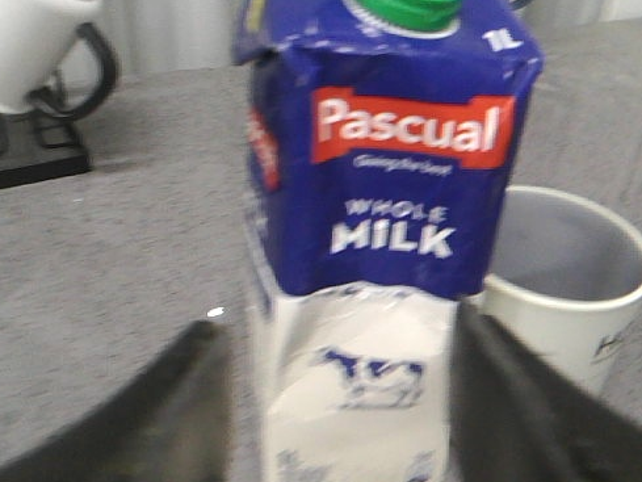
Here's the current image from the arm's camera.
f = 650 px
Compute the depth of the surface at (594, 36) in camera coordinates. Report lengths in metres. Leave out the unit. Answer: 0.778
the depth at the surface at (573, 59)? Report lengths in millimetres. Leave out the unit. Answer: 706
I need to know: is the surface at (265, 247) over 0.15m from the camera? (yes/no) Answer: Yes
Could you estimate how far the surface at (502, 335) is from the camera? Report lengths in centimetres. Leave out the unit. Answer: 10.4
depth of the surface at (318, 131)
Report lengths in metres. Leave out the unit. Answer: 0.162
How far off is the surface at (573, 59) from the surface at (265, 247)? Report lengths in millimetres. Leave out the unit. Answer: 618
